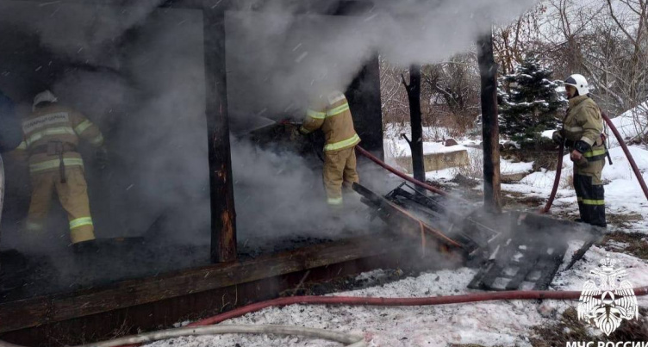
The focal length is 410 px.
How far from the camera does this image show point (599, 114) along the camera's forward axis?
4.98 meters

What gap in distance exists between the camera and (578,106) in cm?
500

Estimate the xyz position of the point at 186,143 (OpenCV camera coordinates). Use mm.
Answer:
(-1853, -408, 5564)

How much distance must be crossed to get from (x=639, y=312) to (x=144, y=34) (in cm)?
581

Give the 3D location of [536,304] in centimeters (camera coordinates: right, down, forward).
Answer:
(172, 106, 332)

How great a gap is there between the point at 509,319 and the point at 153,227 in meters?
4.14

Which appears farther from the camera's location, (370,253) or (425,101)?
(425,101)

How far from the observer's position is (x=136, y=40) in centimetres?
514

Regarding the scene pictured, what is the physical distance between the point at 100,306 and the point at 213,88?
187 cm

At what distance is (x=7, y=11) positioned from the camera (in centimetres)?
436

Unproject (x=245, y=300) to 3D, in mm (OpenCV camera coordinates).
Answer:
(-673, 1088, 3530)

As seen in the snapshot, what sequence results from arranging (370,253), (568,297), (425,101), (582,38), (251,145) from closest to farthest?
(568,297), (370,253), (251,145), (582,38), (425,101)

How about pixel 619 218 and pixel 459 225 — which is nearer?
pixel 459 225

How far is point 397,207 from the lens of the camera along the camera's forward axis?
415 centimetres

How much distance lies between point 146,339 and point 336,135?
3100 mm

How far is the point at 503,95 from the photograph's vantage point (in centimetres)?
1220

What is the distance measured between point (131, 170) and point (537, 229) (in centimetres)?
494

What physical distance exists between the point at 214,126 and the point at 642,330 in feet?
11.5

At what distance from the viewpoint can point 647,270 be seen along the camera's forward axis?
387cm

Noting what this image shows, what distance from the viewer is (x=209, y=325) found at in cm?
300

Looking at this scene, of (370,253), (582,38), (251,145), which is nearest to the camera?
(370,253)

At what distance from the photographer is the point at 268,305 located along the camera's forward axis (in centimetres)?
339
